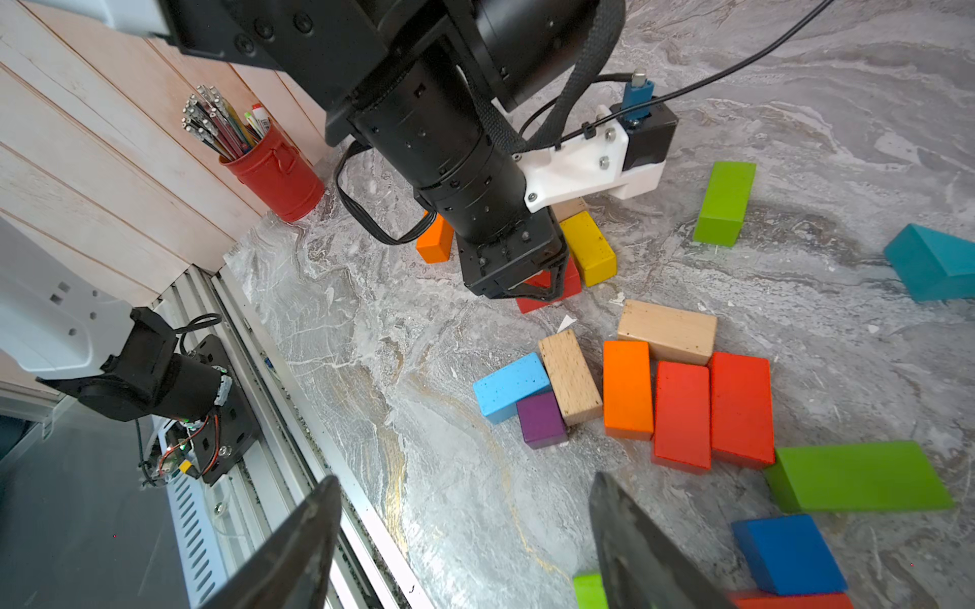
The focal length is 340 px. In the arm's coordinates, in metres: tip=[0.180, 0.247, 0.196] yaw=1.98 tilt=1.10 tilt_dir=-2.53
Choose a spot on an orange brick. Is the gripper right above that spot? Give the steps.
Orange brick: at (627, 400)
Spot straight below the gripper: (565, 527)
Error right in the picture ≈ 0.056 m
Error up in the picture ≈ 0.066 m
Picture right, in the arm's axes = (cos(yaw), sin(yaw)) = (cos(1.98), sin(1.98)) = (-0.398, 0.917)
Picture up, in the arm's axes = (-sin(yaw), cos(yaw)) = (-0.917, -0.398)
Move = error right × picture right + error up × picture up = 0.056 × (-0.398, 0.917) + 0.066 × (-0.917, -0.398) = (-0.083, 0.025) m
Target = tip + move = (0.180, 0.247) + (-0.083, 0.025) = (0.097, 0.272) m
Length of the move = √((-0.083)² + 0.025²) = 0.087 m
Lined up (within 0.02 m)? 0.087 ≥ 0.02, so no
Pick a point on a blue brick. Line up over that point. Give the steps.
Blue brick: at (519, 379)
Spot straight below the gripper: (565, 527)
Error right in the picture ≈ -0.017 m
Error up in the picture ≈ 0.091 m
Picture right, in the arm's axes = (cos(yaw), sin(yaw)) = (cos(1.98), sin(1.98)) = (-0.398, 0.917)
Picture up, in the arm's axes = (-sin(yaw), cos(yaw)) = (-0.917, -0.398)
Move = error right × picture right + error up × picture up = -0.017 × (-0.398, 0.917) + 0.091 × (-0.917, -0.398) = (-0.077, -0.052) m
Target = tip + move = (0.180, 0.247) + (-0.077, -0.052) = (0.103, 0.195) m
Length of the move = √((-0.077)² + (-0.052)²) = 0.093 m
Already lined up (within 0.02 m)? 0.093 ≥ 0.02, so no
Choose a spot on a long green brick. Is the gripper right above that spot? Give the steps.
Long green brick: at (858, 489)
Spot straight below the gripper: (565, 527)
Error right in the picture ≈ 0.155 m
Error up in the picture ≈ 0.012 m
Picture right, in the arm's axes = (cos(yaw), sin(yaw)) = (cos(1.98), sin(1.98)) = (-0.398, 0.917)
Picture up, in the arm's axes = (-sin(yaw), cos(yaw)) = (-0.917, -0.398)
Move = error right × picture right + error up × picture up = 0.155 × (-0.398, 0.917) + 0.012 × (-0.917, -0.398) = (-0.073, 0.137) m
Target = tip + move = (0.180, 0.247) + (-0.073, 0.137) = (0.107, 0.384) m
Length of the move = √((-0.073)² + 0.137²) = 0.155 m
Lined up (within 0.02 m)? 0.155 ≥ 0.02, so no
